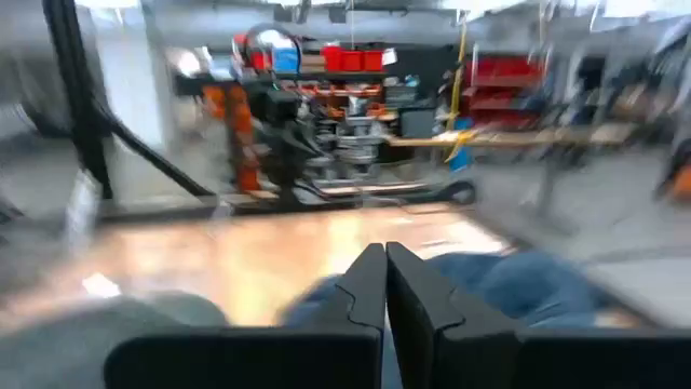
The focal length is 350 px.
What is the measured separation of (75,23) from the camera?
1.958 feet

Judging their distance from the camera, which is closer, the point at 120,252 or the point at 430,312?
the point at 430,312

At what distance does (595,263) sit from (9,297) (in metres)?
2.522

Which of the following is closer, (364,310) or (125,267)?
(364,310)

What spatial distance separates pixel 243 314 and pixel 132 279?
0.201m

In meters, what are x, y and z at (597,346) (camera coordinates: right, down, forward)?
(0.024, 0.014, 0.033)

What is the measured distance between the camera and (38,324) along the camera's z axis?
0.383m

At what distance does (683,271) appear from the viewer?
6.318ft

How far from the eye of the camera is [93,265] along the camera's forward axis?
523mm

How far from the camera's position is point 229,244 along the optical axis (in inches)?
22.77

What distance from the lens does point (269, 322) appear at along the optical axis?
38.2 cm

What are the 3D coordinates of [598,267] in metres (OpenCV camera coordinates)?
(1.470, 0.415, 2.000)

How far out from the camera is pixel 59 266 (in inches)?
20.59

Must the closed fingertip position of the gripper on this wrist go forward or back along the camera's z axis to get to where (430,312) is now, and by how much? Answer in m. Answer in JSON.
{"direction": "back", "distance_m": 0.047}

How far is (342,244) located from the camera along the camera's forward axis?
0.564m

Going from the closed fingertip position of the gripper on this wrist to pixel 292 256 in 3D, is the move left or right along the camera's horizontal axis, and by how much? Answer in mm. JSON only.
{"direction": "left", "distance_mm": 95}

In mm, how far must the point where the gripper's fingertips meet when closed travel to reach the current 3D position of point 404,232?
503

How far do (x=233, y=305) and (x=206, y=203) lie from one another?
16.18 inches

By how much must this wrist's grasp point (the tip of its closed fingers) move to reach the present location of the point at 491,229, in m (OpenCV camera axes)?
(0.242, 0.040, 0.493)

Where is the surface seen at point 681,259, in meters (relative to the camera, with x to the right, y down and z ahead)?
(1.999, 0.380, 2.045)

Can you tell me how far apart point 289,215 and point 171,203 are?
280 mm

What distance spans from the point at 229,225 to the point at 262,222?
2.48 inches

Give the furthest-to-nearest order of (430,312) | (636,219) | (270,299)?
(636,219), (270,299), (430,312)

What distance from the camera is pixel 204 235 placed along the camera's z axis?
622 millimetres

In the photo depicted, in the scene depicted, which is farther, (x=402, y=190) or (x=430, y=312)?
(x=402, y=190)

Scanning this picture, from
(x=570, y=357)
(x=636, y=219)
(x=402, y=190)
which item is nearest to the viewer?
(x=570, y=357)
